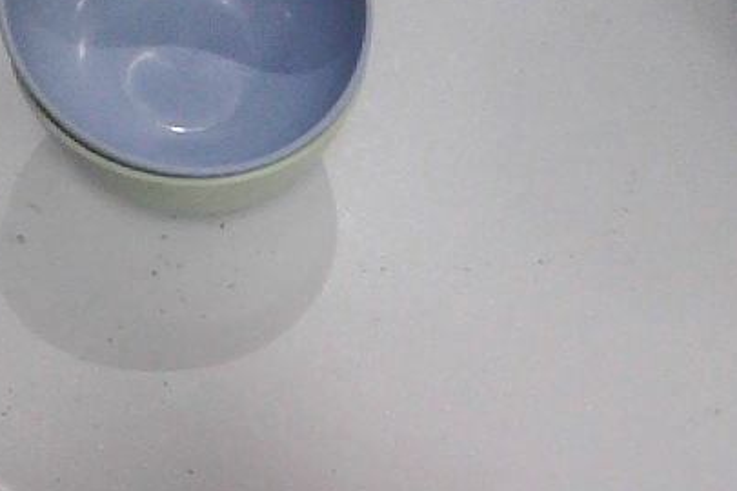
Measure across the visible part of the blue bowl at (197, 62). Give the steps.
Actual span ≈ 12.5 cm
Edge pixels: (13, 61), (363, 61)
Apparent span = 363 - 13 = 350 px
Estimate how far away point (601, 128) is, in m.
0.412
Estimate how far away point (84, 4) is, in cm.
36.0
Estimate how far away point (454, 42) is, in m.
0.424
